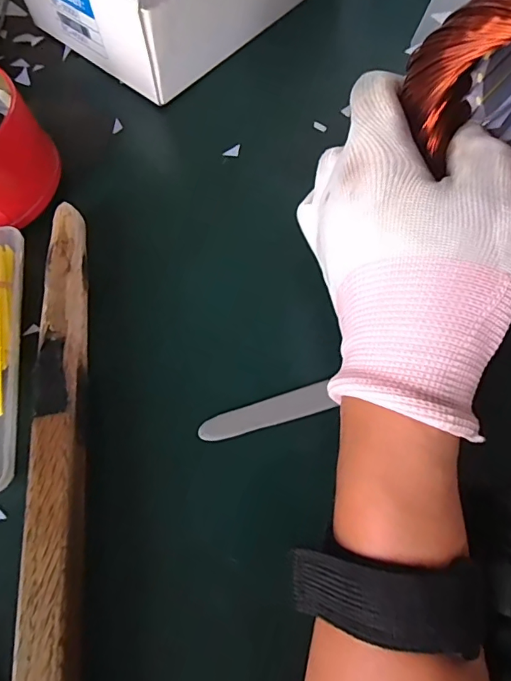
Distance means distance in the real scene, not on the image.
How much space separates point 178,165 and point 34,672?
0.29 metres

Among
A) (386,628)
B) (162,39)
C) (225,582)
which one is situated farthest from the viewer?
(162,39)

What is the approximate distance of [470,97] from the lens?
0.696ft

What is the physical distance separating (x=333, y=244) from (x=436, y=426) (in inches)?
3.35

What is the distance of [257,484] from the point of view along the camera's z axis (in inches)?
10.53

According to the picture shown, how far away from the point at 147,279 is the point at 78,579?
0.594 ft

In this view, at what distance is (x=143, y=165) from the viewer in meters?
0.33

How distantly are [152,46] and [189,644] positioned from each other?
1.114 feet

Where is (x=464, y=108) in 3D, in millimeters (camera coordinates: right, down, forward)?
(94, -106, 211)

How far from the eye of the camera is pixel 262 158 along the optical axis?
13.05 inches

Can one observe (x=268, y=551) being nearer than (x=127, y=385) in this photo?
Yes

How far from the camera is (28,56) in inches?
14.61

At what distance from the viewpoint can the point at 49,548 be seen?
21.6 cm

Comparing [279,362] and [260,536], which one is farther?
[279,362]

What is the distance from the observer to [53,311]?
0.838 feet

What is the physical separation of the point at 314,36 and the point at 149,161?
18.2 centimetres

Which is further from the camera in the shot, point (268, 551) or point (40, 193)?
point (40, 193)

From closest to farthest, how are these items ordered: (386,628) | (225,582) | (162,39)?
(386,628), (225,582), (162,39)

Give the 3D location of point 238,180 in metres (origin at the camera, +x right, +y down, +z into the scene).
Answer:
(-0.012, -0.117, 0.333)

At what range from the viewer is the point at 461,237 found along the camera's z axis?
0.17 metres

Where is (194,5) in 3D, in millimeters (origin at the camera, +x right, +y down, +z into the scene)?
(-40, -224, 291)

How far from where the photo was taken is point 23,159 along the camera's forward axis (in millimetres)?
284

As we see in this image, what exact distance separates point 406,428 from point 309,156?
226 millimetres
